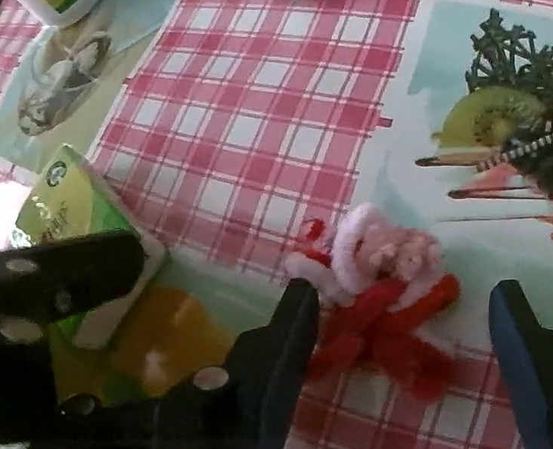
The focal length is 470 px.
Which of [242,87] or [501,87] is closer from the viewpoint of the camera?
[501,87]

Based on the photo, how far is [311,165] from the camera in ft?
0.500

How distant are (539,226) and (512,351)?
5.0cm

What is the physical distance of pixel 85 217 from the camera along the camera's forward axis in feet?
0.494

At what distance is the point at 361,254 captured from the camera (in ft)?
0.413

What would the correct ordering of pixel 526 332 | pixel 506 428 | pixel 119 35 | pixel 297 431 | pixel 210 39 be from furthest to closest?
pixel 119 35
pixel 210 39
pixel 297 431
pixel 506 428
pixel 526 332

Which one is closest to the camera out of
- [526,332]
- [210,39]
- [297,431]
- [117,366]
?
[526,332]

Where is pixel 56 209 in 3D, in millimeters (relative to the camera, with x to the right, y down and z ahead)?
(-82, -3, 157)

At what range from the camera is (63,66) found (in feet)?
0.769

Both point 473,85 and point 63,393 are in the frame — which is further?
point 63,393

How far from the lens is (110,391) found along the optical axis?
0.517ft

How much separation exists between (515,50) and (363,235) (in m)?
0.085

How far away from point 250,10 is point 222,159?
2.87 inches

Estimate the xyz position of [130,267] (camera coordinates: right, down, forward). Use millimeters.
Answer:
(-42, 13, 127)

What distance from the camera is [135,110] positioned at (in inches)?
7.64

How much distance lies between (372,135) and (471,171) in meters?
0.035

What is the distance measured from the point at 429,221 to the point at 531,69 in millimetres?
66

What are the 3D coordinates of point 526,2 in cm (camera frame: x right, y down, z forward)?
(9.0, -8.2, 13.9)

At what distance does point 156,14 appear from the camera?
21.4 centimetres

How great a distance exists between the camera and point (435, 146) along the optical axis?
0.138m

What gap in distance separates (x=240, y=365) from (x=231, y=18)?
0.526 feet

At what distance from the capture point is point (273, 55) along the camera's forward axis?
0.176 meters

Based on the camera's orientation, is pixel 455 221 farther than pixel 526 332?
Yes
